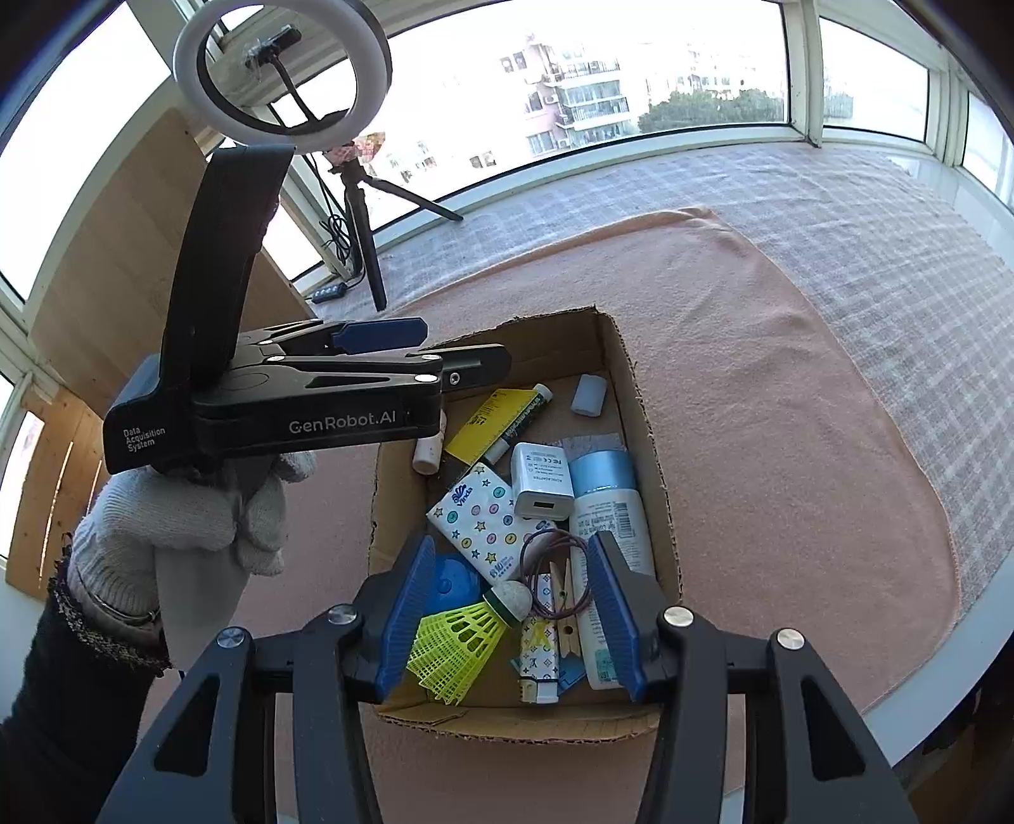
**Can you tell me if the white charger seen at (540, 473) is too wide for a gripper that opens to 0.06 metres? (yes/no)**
No

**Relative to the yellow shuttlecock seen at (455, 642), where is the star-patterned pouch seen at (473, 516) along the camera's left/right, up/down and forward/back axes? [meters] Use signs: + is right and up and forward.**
[0.006, 0.060, 0.059]

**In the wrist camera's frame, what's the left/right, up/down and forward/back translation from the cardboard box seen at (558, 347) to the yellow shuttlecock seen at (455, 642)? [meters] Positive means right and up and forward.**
[-0.066, -0.180, -0.102]

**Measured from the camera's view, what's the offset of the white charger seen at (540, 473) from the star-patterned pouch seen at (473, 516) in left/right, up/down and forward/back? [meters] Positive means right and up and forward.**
[0.042, 0.029, -0.011]

